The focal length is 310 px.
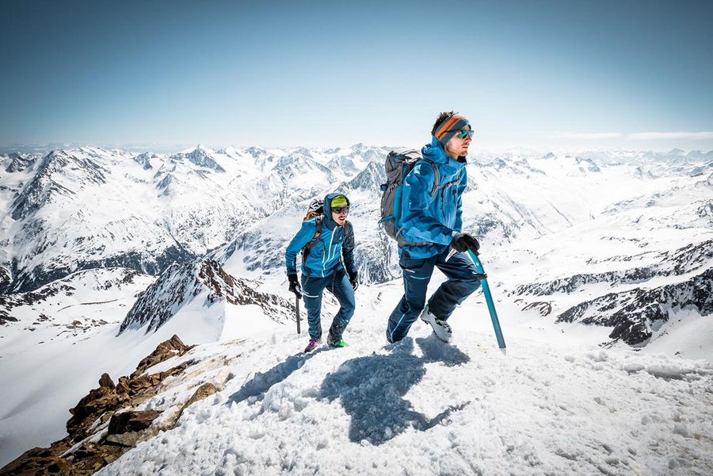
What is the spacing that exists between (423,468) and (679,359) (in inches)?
181

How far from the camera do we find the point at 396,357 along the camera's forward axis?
19.7 feet

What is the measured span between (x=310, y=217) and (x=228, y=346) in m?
8.37

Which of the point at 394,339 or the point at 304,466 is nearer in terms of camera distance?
the point at 304,466

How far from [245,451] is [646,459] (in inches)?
173

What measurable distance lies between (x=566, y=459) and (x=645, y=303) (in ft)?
171

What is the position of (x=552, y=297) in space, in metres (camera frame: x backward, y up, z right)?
(-73.69, -14.17, 46.44)

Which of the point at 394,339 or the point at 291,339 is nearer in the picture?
the point at 394,339

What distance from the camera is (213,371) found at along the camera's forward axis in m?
8.42

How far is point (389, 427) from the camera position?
13.9 ft

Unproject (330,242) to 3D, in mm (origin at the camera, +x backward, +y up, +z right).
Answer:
(-7488, -105, -620)

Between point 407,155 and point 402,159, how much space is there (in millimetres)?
142

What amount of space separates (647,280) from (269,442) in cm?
7847

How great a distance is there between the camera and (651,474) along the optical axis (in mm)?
2895

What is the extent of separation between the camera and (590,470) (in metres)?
3.03

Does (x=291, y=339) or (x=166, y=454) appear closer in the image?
(x=166, y=454)

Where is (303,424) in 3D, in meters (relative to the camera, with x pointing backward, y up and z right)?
(-4.36, -2.62, -0.74)

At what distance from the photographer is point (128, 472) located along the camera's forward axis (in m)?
4.16

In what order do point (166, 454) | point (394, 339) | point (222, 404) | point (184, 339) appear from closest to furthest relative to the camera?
point (166, 454)
point (222, 404)
point (394, 339)
point (184, 339)

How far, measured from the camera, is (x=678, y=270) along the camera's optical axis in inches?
2120

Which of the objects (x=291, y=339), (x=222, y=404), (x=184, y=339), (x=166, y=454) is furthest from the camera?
(x=184, y=339)

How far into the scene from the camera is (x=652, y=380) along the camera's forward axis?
14.9 feet

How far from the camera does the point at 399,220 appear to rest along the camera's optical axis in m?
5.55
